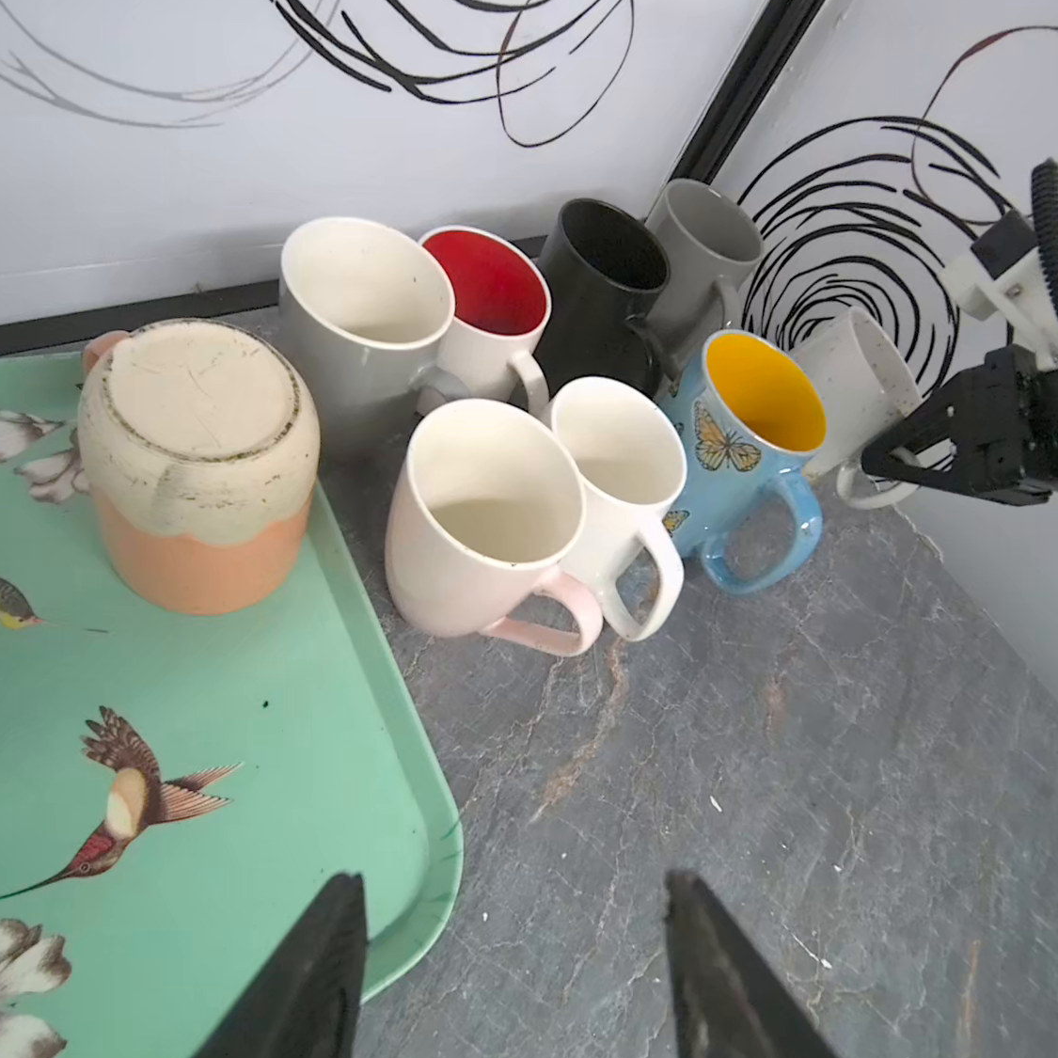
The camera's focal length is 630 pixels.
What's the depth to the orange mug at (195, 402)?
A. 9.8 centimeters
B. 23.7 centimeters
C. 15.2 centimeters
B. 23.7 centimeters
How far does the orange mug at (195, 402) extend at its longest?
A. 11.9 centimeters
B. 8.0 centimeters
A. 11.9 centimeters
